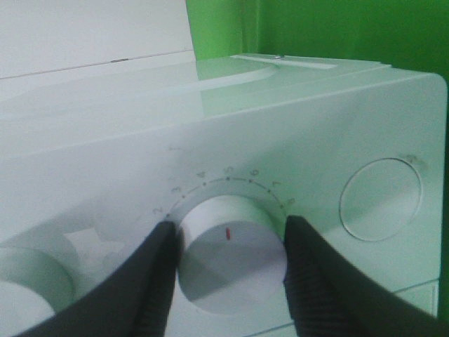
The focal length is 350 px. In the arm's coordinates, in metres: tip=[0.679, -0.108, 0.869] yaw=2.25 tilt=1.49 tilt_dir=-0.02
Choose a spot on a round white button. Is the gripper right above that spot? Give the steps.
Round white button: at (381, 198)
Where the gripper would land: (225, 246)
Gap right in the image ≈ -0.011 m (measured in the arm's xy plane; from this camera angle, the point appears right of the landing spot)
Gap up in the image ≈ -0.007 m (measured in the arm's xy plane; from this camera angle, the point appears above the landing spot)
Image right, in the arm's axes = (cos(yaw), sin(yaw)) = (cos(2.25), sin(2.25)) = (-0.628, 0.778)
Image up, in the arm's axes = (-sin(yaw), cos(yaw)) = (-0.778, -0.628)
Move = gap right · image right + gap up · image up = -0.011 · (-0.628, 0.778) + (-0.007) · (-0.778, -0.628) = (0.012, -0.004) m
Goal = tip + move = (0.679, -0.108) + (0.012, -0.004) = (0.691, -0.112) m
Distance to move = √(0.012² + (-0.004)²) = 0.013 m
Lined up (within 0.02 m)? 0.013 < 0.02, so yes
